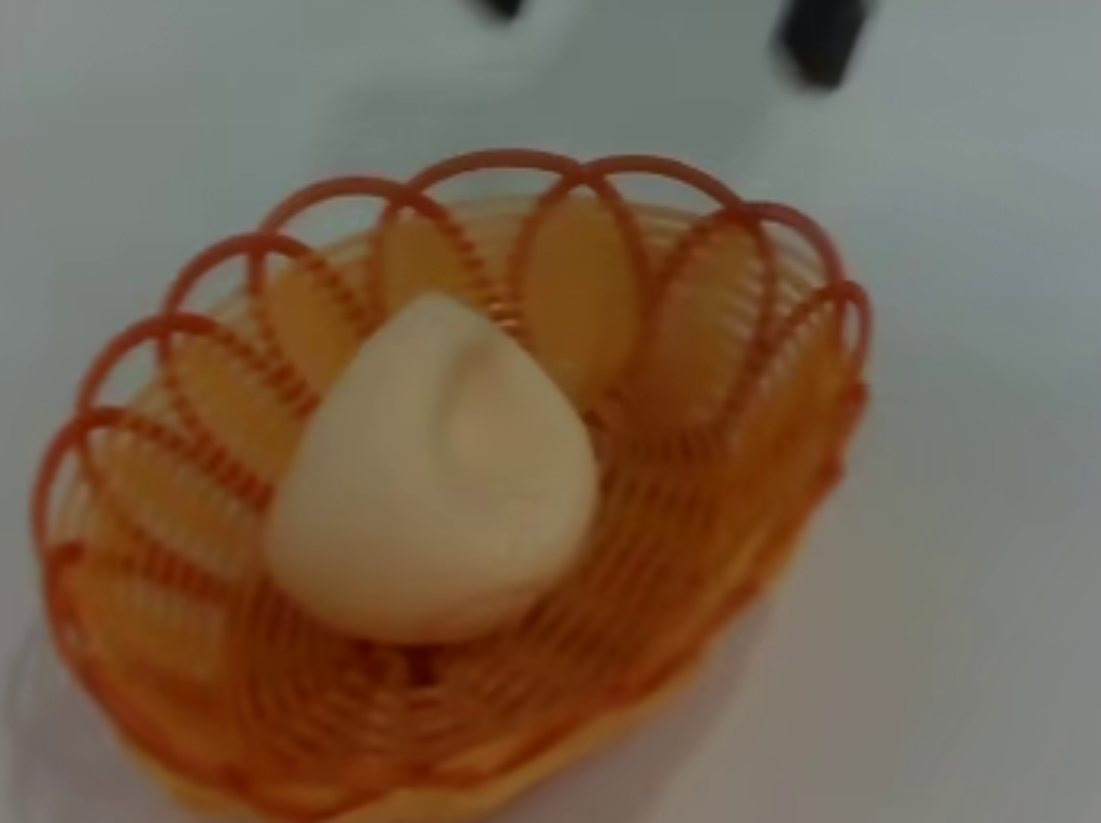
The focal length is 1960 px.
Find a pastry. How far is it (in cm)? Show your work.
Pixel: (437, 482)
Edge pixels: (310, 612), (548, 375)
Size in the image = sqrt((548 - 310)^2 + (612 - 375)^2) = 336 px
Actual size: about 6.0 cm
Distance = focal length * actual size / size in the image = 1960 * 6.0 / 336 = 35.0 cm
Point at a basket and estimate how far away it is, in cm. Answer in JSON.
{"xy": [169, 727], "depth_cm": 30.4}
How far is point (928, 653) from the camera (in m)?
0.366
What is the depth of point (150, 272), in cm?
46.9
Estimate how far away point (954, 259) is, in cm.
46.8
